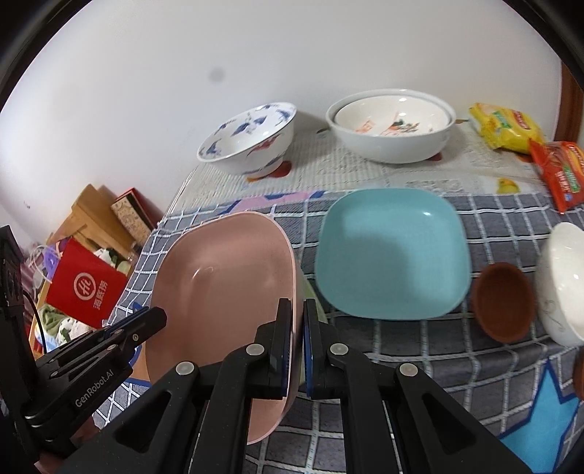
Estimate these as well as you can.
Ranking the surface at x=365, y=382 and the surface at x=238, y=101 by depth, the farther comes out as the surface at x=238, y=101.
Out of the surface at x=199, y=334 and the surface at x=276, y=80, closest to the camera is the surface at x=199, y=334.
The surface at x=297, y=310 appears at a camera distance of 4.0 inches.
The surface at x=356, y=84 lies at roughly 12.6 inches from the camera.
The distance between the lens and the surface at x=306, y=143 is 15.3 inches.
